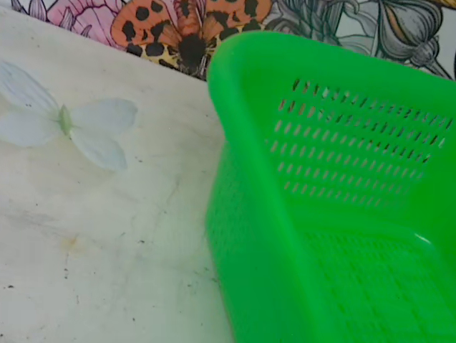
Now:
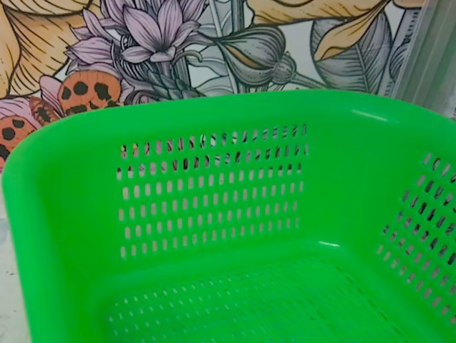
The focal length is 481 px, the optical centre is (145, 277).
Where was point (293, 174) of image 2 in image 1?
[423, 162]
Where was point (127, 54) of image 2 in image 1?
out of view
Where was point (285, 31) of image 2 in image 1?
[446, 14]
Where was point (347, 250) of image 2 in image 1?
[436, 247]
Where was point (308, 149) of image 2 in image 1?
[448, 144]
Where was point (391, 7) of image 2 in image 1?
out of view
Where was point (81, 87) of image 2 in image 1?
out of view
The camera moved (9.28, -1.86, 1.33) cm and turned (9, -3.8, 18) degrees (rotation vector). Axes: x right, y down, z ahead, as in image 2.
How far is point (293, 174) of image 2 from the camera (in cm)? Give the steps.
In image 1: (423, 162)
Lens distortion: small, but non-square pixels can throw off triangulation
Depth by eye ≈ 32.3 cm
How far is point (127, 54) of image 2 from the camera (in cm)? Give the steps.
In image 1: out of view, so can't triangulate
Depth by eye ≈ 40.4 cm
